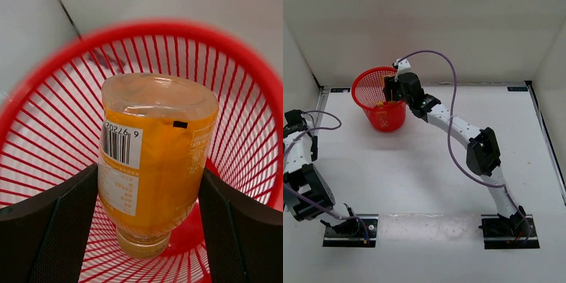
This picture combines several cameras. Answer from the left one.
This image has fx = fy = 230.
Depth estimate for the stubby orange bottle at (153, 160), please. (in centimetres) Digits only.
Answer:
10.5
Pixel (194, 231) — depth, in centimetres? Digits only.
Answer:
29.0
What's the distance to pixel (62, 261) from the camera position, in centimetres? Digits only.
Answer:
9.7
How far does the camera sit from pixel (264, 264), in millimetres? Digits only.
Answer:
58
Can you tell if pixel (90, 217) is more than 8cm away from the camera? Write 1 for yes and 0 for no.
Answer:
1
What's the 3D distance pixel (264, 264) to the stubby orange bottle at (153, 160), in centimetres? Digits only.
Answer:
5.9
